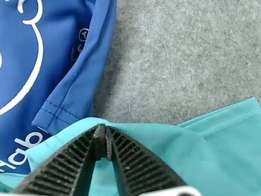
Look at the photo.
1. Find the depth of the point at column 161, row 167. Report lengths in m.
0.095 m or so.
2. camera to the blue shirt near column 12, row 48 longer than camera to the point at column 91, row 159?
Yes
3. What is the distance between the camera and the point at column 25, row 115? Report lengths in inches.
Approximately 5.8 in.
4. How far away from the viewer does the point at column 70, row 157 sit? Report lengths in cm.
I'd say 9.9 cm.
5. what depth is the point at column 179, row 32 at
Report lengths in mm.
Estimated at 216 mm.
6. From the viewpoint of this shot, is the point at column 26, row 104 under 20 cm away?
Yes
